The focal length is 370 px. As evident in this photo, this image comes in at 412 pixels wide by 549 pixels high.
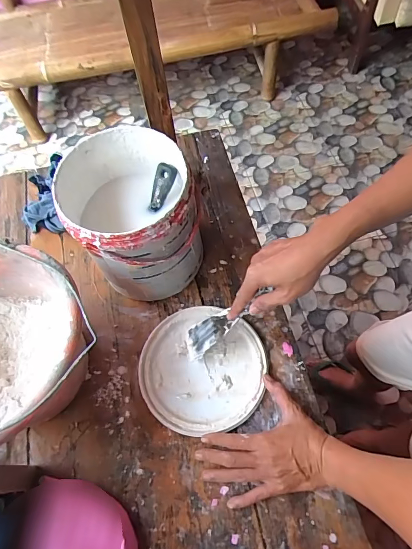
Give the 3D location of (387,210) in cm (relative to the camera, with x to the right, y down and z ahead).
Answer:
(18.1, -6.4, 36.4)

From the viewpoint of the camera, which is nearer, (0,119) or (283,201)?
(283,201)

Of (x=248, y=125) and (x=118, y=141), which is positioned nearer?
(x=118, y=141)

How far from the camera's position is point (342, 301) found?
4.340 feet

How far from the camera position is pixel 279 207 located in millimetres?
1547

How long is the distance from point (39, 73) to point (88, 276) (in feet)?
4.629

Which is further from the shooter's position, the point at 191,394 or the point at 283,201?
the point at 283,201

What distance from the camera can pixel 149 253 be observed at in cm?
45.7

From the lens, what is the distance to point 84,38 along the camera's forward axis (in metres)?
1.689

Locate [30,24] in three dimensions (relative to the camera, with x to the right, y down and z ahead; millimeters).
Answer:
(-845, -1204, 1760)

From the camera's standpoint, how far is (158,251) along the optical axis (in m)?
0.461

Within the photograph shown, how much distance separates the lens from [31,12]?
1.825m

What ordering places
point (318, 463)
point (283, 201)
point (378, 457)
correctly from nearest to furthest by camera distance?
1. point (378, 457)
2. point (318, 463)
3. point (283, 201)

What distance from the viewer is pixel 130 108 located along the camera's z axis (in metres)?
1.898

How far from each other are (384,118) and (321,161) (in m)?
0.433

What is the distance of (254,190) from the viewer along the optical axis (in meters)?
1.590

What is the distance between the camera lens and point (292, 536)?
1.411 ft

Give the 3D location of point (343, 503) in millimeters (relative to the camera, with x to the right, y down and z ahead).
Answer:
(167, 279, 444)

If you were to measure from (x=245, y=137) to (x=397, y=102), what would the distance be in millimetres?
791

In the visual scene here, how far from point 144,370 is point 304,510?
0.881 ft

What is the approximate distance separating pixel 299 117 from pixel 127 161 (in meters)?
1.518

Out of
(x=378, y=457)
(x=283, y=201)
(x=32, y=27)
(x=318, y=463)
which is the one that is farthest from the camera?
(x=32, y=27)

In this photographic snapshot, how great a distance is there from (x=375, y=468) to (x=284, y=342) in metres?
0.213
